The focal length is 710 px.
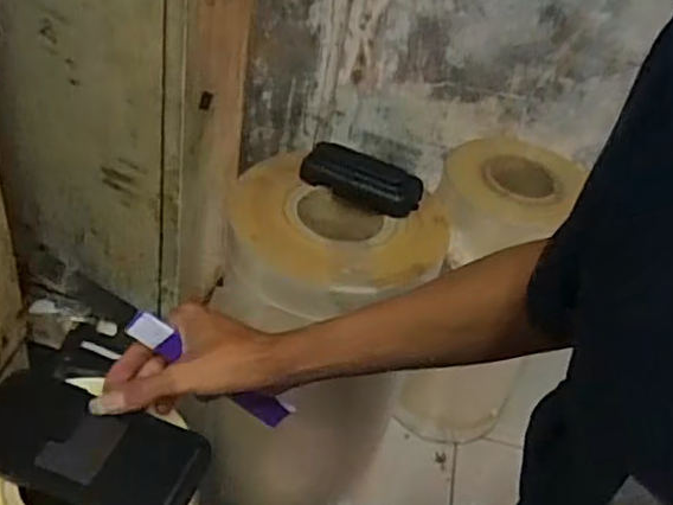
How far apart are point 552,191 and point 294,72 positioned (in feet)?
1.414

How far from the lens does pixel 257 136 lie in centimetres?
112.2

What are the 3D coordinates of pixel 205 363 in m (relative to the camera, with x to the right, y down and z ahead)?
(-0.093, 0.079, 0.505)

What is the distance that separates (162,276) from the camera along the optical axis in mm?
1007

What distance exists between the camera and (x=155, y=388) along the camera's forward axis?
0.502 meters

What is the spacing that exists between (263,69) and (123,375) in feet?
2.004

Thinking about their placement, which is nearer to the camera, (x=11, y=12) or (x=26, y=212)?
(x=11, y=12)

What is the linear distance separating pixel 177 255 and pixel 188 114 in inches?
8.10

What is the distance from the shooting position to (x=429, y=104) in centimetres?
107.1

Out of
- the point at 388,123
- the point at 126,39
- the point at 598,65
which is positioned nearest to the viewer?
the point at 126,39

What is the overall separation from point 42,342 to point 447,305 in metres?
0.774

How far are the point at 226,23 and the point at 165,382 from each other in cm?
53.2

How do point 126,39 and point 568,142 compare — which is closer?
point 126,39

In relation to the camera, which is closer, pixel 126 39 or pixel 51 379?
pixel 126 39

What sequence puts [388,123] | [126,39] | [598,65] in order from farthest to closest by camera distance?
[388,123] → [598,65] → [126,39]

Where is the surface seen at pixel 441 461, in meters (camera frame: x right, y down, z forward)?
(0.150, 0.299, 1.016)

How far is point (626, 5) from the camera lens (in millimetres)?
923

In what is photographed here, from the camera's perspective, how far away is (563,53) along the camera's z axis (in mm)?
985

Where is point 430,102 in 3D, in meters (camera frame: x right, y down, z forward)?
(0.142, -0.226, 1.068)

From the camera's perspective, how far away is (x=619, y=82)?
987 mm

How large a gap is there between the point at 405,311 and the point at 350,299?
6.8cm

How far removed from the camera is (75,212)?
1001mm

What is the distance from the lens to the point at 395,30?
3.294 feet
